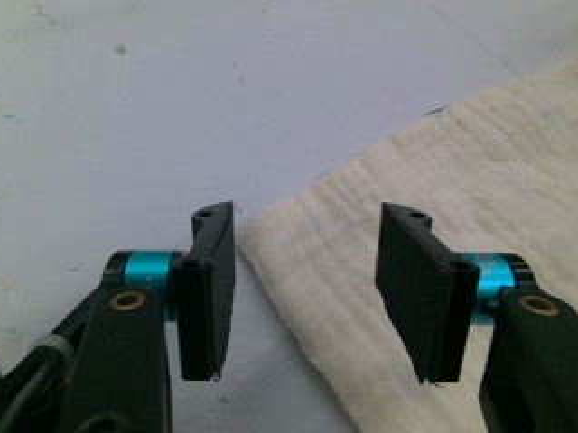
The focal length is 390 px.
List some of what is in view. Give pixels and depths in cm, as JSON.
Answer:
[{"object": "cloth", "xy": [519, 172], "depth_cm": 19.2}]

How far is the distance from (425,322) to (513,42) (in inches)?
9.91

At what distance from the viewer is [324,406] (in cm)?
11.9

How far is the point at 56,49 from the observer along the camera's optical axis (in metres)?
0.175

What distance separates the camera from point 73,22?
186 millimetres

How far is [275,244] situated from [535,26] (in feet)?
0.852

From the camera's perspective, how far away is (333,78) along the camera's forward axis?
20.2 centimetres

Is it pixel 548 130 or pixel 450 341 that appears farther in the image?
pixel 548 130

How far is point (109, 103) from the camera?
6.45 inches

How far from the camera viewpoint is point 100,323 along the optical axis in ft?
0.199

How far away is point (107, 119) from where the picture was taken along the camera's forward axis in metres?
0.159

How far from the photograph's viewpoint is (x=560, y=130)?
8.56 inches

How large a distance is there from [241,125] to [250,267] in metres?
0.068

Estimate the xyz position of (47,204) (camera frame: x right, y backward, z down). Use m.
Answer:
(-0.085, -0.134, -0.004)

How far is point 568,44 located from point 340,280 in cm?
25.3

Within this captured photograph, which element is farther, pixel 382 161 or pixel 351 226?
pixel 382 161

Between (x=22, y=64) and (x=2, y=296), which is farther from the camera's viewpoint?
(x=22, y=64)

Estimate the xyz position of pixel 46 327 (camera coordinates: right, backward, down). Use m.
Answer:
(-0.073, -0.114, 0.033)
